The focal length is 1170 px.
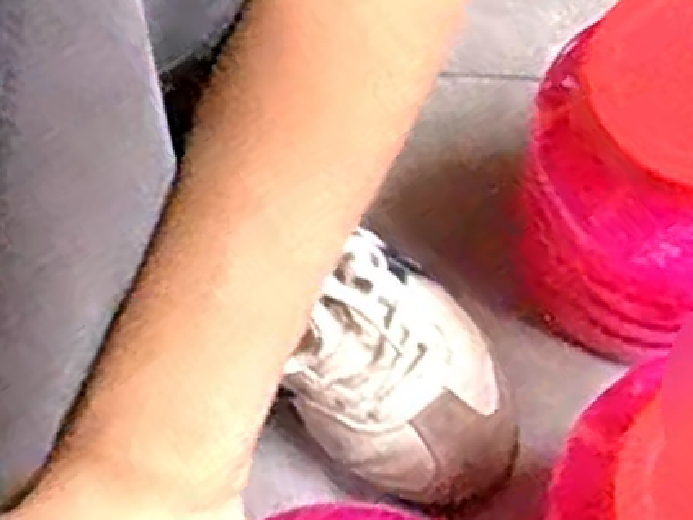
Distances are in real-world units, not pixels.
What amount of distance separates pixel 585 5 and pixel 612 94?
0.202 m

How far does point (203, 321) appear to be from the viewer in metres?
0.317

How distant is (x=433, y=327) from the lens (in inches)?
19.91

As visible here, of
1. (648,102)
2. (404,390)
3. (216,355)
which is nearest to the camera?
(216,355)

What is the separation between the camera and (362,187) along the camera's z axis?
32.7 centimetres

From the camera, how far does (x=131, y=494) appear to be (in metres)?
0.326

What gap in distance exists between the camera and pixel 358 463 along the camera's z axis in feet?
1.668

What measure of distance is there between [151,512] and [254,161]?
0.336 feet

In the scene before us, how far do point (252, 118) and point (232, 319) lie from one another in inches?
2.25

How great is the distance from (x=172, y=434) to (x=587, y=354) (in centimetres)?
27.3

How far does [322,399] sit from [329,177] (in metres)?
0.199

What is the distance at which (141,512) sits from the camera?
1.070ft

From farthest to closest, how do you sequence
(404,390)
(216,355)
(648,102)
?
(404,390), (648,102), (216,355)

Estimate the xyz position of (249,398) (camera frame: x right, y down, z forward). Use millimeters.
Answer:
(-28, 39, 340)

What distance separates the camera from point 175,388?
322mm

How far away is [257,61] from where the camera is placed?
0.297m

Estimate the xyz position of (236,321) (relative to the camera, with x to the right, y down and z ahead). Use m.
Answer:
(-0.030, 0.017, 0.322)

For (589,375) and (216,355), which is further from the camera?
(589,375)

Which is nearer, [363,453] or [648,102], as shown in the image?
[648,102]

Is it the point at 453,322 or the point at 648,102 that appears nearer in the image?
the point at 648,102

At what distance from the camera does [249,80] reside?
299mm

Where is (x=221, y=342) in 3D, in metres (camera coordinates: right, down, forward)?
(-0.034, 0.022, 0.322)

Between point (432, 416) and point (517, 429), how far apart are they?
39mm
